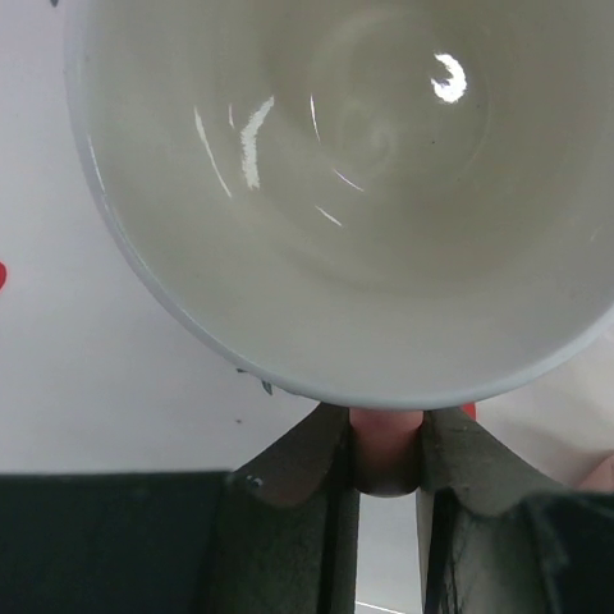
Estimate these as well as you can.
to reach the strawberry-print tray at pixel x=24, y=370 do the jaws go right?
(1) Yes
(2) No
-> 2
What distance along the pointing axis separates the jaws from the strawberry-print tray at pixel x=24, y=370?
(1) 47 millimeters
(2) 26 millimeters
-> 2
